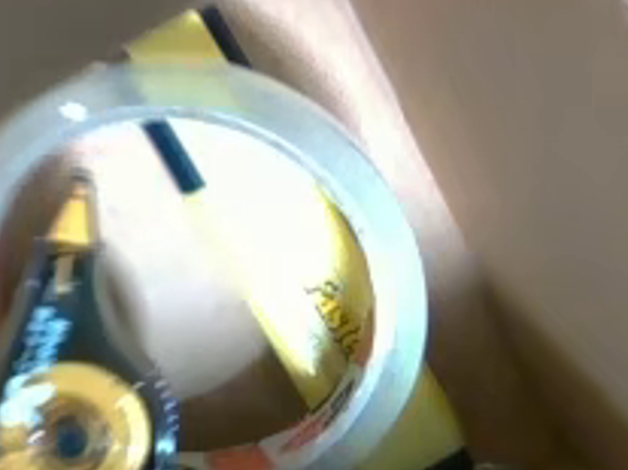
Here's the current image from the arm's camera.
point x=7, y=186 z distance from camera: 19 centimetres
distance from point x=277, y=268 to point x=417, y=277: 3 centimetres
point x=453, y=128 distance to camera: 19 centimetres
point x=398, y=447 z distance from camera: 21 centimetres
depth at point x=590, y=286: 17 centimetres
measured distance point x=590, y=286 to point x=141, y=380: 8 centimetres
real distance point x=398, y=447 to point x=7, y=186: 10 centimetres
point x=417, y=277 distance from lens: 19 centimetres
